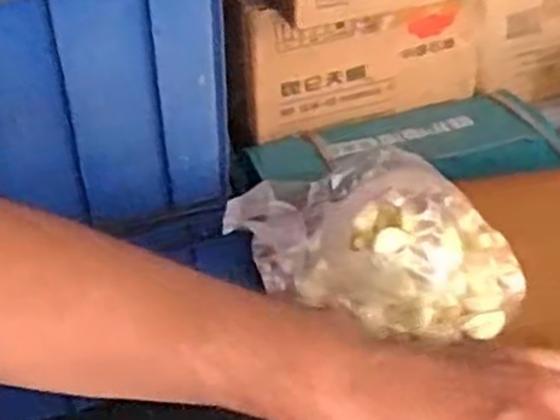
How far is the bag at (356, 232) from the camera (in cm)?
54.8
